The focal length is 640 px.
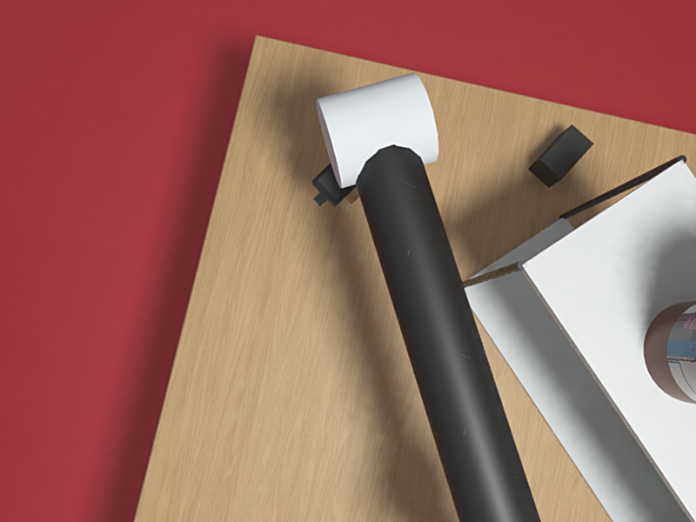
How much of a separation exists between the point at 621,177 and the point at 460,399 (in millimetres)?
555

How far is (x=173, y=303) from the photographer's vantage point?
1.51m

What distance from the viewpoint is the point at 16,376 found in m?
1.48

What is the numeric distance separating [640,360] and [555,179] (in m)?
0.35

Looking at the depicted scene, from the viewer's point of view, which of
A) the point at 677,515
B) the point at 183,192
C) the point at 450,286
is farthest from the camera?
the point at 183,192

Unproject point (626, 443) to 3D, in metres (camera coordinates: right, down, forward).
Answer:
(0.364, 0.238, 0.833)

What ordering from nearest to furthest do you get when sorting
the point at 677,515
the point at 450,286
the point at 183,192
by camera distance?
the point at 450,286 < the point at 677,515 < the point at 183,192

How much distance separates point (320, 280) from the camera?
2.812ft

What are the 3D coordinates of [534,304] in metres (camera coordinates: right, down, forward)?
(0.248, 0.057, 0.850)

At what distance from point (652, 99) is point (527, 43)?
1.109 feet

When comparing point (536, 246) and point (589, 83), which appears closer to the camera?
point (536, 246)

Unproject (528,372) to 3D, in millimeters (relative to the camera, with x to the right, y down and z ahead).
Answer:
(237, 147, 840)

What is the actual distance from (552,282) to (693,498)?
0.712ft

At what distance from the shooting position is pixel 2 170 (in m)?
1.53

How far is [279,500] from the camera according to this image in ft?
2.71

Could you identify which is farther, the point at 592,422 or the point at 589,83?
the point at 589,83

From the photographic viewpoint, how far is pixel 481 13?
1602mm

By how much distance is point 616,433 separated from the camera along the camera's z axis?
2.737 ft

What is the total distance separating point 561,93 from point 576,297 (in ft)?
3.83

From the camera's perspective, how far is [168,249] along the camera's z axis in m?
1.52

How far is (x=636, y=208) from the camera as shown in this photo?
1.866ft

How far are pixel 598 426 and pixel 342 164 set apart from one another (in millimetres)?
554

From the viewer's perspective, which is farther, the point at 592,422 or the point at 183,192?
the point at 183,192
